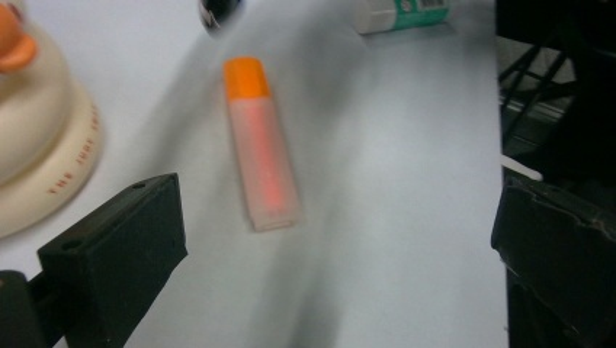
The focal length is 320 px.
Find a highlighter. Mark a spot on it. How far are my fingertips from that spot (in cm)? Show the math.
Where the fingertips would meet: at (334, 195), depth ≈ 11.4 cm
Highlighter: at (262, 145), depth ≈ 17.5 cm
Forward = object depth - fingertip depth = 17.5 - 11.4 = 6.1 cm
Right of the fingertips ≈ -3.5 cm
Down from the fingertips ≈ -2.3 cm
Total distance = sqrt(forward^2 + right^2 + down^2) = sqrt(6.1^2 + (-3.5)^2 + (-2.3)^2) = 7.4 cm
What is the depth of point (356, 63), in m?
0.246
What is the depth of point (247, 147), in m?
0.176
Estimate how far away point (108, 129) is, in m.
0.183
